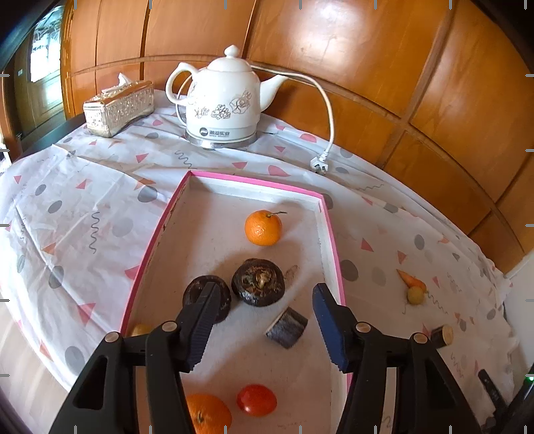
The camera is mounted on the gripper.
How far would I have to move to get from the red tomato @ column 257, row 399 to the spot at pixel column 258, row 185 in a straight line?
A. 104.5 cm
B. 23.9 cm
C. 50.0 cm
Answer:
B.
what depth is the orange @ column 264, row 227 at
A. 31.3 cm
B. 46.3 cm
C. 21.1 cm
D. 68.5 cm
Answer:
C.
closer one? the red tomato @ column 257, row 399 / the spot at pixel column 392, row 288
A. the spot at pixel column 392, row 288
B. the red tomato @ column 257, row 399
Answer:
B.
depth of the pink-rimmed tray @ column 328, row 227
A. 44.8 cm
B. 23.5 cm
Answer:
B.
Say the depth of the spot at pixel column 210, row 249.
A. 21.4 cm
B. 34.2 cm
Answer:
A.
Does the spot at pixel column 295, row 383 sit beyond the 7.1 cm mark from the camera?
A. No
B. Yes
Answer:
B.
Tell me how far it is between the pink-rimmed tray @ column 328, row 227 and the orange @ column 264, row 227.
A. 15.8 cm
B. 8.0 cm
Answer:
B.
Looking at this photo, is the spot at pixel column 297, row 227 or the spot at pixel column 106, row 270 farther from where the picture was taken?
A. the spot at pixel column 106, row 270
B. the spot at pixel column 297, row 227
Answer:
B.
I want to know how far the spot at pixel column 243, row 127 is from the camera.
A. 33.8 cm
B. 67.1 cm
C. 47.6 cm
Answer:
A.
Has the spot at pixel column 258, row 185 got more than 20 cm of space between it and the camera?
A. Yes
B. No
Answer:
A.
